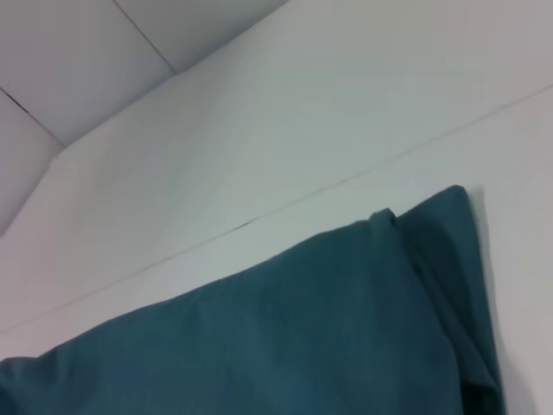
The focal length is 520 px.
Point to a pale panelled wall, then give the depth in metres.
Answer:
(104,68), 1.088 metres

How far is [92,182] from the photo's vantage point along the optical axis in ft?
3.081

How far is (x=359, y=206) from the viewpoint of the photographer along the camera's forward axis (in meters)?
0.427

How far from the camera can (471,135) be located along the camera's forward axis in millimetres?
401

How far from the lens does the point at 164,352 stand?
445 mm

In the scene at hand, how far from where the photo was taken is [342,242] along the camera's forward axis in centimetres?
38.0

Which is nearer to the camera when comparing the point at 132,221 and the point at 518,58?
the point at 518,58

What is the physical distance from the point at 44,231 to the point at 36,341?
0.333 metres

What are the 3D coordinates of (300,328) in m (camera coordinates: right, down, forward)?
(0.013, 0.080, 0.356)

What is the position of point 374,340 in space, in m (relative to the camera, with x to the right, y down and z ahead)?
(0.055, 0.077, 0.309)

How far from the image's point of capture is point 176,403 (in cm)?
39.7

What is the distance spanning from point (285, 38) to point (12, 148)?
0.711m

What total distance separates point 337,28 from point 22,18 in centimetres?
68.0

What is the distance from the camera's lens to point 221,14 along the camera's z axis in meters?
0.960

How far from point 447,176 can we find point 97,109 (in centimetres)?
96.3

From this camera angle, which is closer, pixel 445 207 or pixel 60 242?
pixel 445 207

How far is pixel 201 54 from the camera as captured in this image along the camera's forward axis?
1021 millimetres

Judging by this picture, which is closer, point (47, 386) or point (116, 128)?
point (47, 386)
